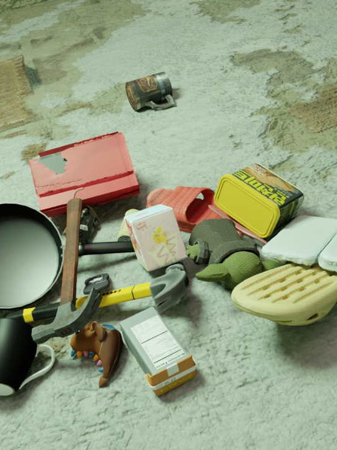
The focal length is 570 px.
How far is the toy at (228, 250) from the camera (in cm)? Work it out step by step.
Edges: (199, 222), (259, 273)
True size ≈ 13.5 cm
Apparent size = √((259 - 199)² + (273 - 222)²) = 79 px
Depth = focal length × true size / apparent size = 570 × 13.5 / 79 = 97.4 cm
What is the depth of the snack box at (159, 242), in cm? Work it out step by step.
Edges: (146, 208), (165, 266)
True size ≈ 11.1 cm
Apparent size = √((165 - 146)² + (266 - 208)²) = 61 px
Depth = focal length × true size / apparent size = 570 × 11.1 / 61 = 103.7 cm
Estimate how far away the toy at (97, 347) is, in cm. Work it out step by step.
Edges: (72, 335), (110, 378)
True size ≈ 9.0 cm
Apparent size = √((110 - 72)² + (378 - 335)²) = 57 px
Depth = focal length × true size / apparent size = 570 × 9.0 / 57 = 90.0 cm
